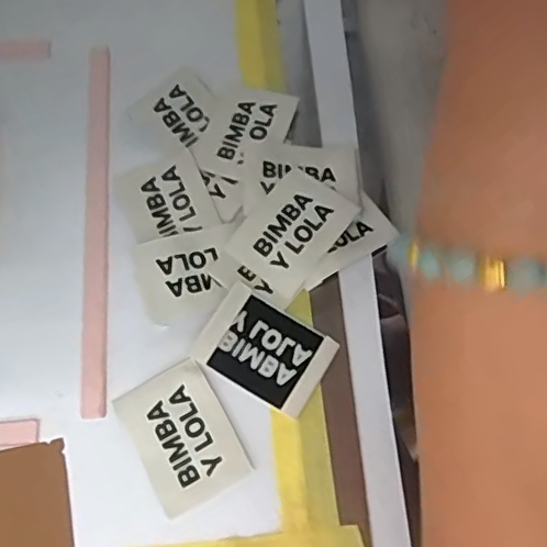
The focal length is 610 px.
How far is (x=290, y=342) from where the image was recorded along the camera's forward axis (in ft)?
0.932

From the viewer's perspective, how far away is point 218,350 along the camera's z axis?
0.280m

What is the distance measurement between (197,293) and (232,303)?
19 millimetres

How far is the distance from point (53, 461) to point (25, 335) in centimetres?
5.9

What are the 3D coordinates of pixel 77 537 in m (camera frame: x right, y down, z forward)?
(-0.081, 0.109, 0.255)

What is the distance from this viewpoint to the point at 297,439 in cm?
27.0

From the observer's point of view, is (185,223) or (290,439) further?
(185,223)

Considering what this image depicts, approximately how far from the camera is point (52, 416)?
272 mm

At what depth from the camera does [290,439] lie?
270mm

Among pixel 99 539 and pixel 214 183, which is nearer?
pixel 99 539

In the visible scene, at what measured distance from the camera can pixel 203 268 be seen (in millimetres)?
294

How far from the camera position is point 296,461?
0.876 ft

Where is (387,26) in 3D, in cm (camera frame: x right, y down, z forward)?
(7.0, -15.2, 37.8)

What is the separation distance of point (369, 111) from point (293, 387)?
0.171 metres

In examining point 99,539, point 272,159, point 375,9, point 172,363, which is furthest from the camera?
point 375,9

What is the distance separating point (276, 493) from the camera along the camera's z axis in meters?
0.261

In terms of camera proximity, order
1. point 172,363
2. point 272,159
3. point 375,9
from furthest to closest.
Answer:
point 375,9
point 272,159
point 172,363

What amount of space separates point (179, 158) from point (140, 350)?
10.1cm

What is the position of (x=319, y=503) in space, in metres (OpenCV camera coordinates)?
(0.020, 0.099, 0.261)

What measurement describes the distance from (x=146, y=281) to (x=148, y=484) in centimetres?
9.1

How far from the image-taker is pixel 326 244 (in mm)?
293

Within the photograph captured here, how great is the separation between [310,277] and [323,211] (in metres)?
0.034

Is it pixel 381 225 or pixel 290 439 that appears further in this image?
pixel 381 225
